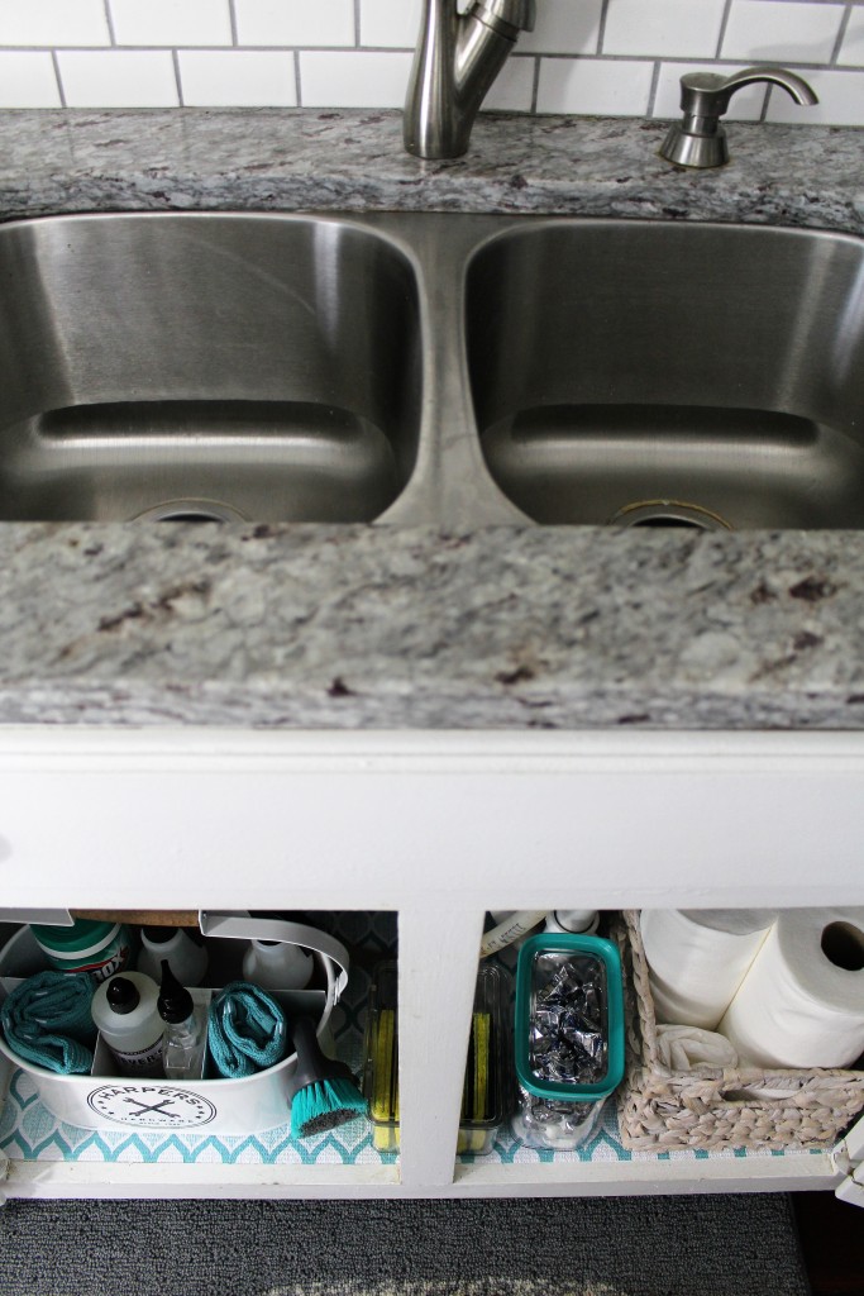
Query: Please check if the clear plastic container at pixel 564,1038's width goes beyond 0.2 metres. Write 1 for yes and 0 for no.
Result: 0
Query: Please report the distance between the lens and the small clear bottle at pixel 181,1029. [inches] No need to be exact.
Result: 58 inches
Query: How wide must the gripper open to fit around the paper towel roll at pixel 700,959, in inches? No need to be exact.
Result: 5 inches
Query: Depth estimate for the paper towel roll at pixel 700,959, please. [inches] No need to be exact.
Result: 54 inches
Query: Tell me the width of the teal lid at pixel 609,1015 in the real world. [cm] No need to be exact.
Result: 11 centimetres
